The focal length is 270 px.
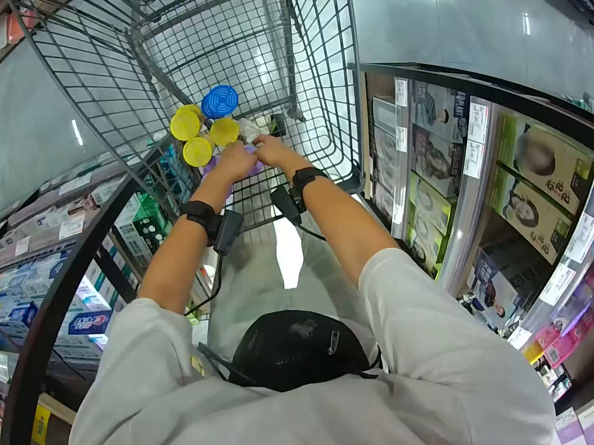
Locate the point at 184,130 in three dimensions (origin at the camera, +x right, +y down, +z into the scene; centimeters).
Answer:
(-24.8, -20.3, 53.2)

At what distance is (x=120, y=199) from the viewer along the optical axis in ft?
1.43

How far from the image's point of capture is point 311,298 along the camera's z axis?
0.54m

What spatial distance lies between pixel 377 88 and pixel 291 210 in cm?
75.4

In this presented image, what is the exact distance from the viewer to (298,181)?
0.44 meters

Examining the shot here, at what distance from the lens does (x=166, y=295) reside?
32.0 centimetres

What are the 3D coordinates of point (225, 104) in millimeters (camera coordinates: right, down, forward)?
(-155, -254, 527)

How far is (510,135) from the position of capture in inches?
15.71

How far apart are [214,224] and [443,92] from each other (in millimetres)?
593

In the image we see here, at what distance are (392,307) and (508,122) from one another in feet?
1.53

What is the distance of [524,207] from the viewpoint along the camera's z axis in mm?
412

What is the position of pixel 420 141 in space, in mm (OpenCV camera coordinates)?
(367, -241, 714)

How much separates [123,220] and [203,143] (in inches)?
13.69

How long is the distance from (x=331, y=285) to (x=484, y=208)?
42.8 cm

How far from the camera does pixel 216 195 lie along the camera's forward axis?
1.393 ft

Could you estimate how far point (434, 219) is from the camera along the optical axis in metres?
0.74

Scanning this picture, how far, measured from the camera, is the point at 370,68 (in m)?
0.88

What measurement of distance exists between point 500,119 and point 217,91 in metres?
0.61
